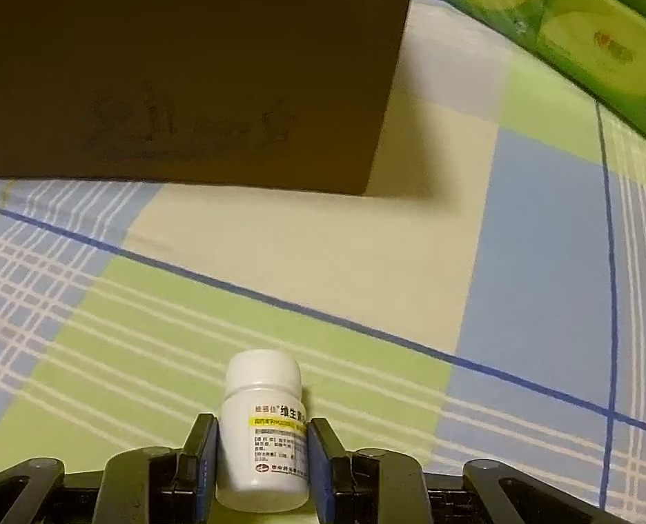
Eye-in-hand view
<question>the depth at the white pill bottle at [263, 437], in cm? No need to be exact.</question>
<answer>~12 cm.</answer>
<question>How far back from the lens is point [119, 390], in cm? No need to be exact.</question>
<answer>~17 cm.</answer>
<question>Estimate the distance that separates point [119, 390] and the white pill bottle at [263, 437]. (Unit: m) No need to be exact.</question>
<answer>~0.07 m.</answer>
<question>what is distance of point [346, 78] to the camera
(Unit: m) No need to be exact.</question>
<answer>~0.19 m.</answer>
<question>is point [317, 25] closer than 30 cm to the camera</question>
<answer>Yes.</answer>
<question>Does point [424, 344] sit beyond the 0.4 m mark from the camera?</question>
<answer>No.</answer>
